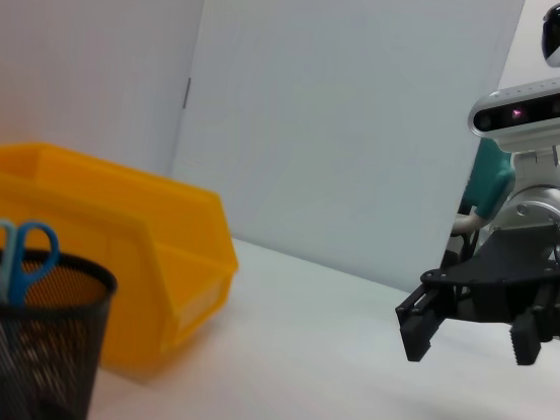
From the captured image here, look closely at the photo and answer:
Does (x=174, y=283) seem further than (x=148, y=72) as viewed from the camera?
No

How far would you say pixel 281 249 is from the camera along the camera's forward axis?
878 mm

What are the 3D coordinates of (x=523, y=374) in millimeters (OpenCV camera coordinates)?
(249, 169, 635)

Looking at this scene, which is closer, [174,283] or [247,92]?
[174,283]

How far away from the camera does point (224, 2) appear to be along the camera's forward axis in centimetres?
84.2

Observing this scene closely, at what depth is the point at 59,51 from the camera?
0.58 m

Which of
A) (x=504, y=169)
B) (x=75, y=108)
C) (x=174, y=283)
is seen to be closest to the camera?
(x=174, y=283)

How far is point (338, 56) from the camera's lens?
816mm

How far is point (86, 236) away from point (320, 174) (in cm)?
45.7

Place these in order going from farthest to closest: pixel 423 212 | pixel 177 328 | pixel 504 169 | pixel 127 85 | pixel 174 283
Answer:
1. pixel 504 169
2. pixel 423 212
3. pixel 127 85
4. pixel 174 283
5. pixel 177 328

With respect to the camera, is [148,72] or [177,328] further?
[148,72]

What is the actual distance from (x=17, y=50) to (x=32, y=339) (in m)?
0.31

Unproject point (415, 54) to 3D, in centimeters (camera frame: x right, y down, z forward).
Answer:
(17.4, -20.0, 79.2)

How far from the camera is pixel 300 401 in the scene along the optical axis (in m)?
0.48

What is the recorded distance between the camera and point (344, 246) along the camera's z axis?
0.85 metres

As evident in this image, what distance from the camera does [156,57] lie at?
762 millimetres

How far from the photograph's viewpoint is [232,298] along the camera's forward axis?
25.70 inches

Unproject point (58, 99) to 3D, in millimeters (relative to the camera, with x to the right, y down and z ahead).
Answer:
(-213, -106, 598)

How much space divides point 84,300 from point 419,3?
0.60m

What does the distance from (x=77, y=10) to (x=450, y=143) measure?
47.4 centimetres

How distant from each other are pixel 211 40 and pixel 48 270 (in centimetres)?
56.1

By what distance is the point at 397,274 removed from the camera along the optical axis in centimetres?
84.2

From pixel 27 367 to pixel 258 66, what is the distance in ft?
2.01
